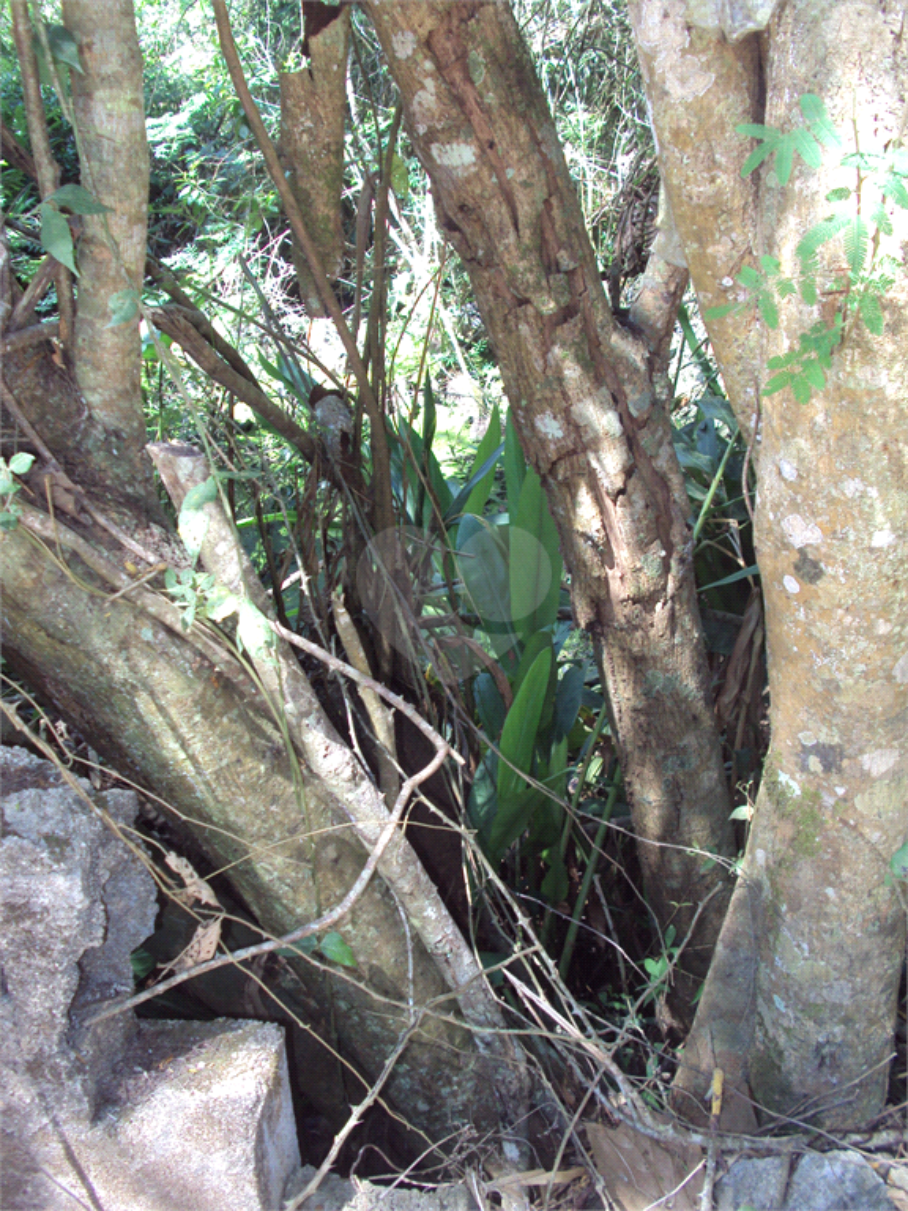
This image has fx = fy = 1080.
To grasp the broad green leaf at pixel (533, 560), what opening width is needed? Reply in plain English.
My estimate is 0.08 metres.
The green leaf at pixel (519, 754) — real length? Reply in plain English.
Maybe 0.30 metres.
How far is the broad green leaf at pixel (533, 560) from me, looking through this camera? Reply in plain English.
Roughly 1.73 metres from the viewpoint.
